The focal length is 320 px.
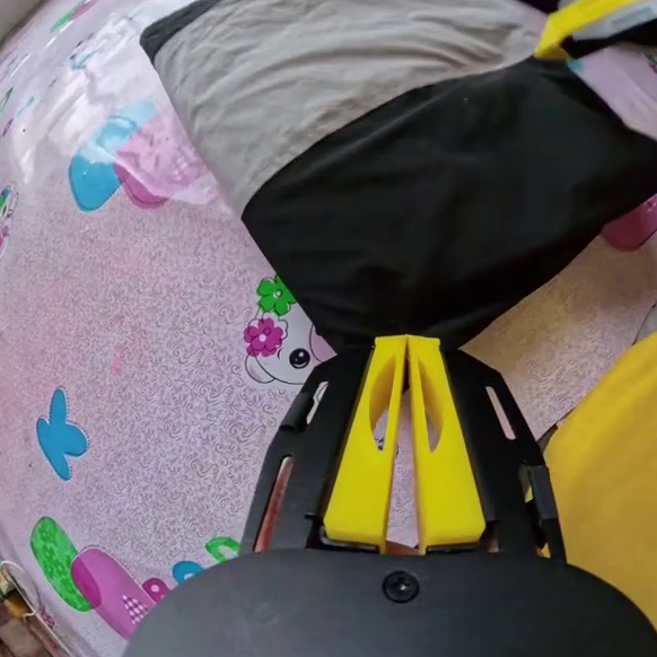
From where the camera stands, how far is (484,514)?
0.056 m

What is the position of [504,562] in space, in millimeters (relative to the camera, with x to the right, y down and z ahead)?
(30, 43, 41)

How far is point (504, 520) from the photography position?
0.054m

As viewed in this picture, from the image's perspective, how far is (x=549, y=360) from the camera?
213mm

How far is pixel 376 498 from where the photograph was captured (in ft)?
0.213

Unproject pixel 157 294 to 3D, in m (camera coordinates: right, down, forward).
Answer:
(-0.157, -0.032, 0.271)

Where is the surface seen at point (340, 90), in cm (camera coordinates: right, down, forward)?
(0.0, -16.8, 18.9)

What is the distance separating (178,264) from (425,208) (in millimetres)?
215

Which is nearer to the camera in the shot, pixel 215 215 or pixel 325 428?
pixel 325 428

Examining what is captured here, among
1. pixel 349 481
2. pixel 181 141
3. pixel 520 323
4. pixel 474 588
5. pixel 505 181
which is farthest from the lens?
pixel 181 141

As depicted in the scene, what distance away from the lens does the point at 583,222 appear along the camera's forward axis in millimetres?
168

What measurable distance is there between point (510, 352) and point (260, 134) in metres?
0.253

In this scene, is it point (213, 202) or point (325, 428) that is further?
point (213, 202)

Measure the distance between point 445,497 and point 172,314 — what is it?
26.7 cm

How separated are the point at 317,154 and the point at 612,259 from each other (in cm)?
27.8

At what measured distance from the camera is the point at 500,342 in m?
0.224

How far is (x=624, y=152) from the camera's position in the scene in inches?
5.71

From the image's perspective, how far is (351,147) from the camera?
7.40 inches

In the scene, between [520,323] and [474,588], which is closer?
[474,588]

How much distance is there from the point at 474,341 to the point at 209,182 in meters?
0.276

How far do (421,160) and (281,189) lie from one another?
95 millimetres

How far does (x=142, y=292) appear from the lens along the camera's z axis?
0.900 feet

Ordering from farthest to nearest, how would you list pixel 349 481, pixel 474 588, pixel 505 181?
pixel 505 181
pixel 349 481
pixel 474 588
